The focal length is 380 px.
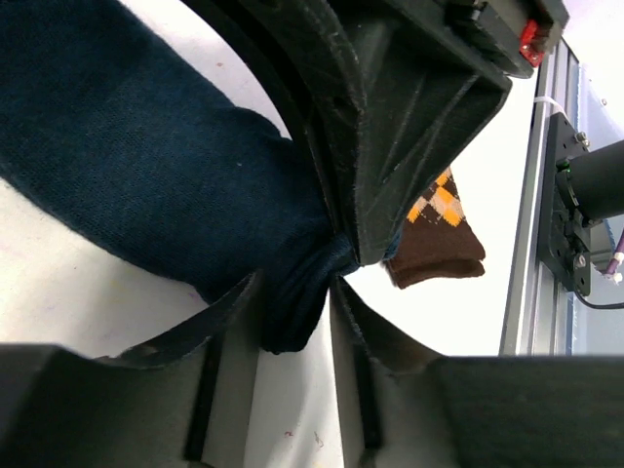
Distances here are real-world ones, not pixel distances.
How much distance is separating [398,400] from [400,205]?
9.6 cm

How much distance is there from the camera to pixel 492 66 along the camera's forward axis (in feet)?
0.342

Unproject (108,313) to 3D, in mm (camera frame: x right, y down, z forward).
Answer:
(-66, 25, 124)

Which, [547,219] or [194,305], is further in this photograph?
[547,219]

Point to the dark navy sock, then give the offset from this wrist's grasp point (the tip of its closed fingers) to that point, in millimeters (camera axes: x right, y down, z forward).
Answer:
(147,175), offset (-53, -39, -13)

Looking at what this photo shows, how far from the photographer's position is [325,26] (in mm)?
67

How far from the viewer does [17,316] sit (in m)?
0.110

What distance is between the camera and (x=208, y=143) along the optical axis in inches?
6.06

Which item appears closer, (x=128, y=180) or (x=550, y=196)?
(x=128, y=180)

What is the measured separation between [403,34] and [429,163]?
5.4 cm

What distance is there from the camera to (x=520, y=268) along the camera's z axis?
0.288 meters

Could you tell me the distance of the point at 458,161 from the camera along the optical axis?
0.277 metres

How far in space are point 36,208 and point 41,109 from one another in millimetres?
31

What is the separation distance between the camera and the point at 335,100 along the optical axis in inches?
3.62

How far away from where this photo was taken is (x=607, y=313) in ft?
1.158

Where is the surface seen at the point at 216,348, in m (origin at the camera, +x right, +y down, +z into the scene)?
(-0.020, 0.024, 0.082)

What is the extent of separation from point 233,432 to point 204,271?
2.34 inches

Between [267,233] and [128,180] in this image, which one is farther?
[267,233]
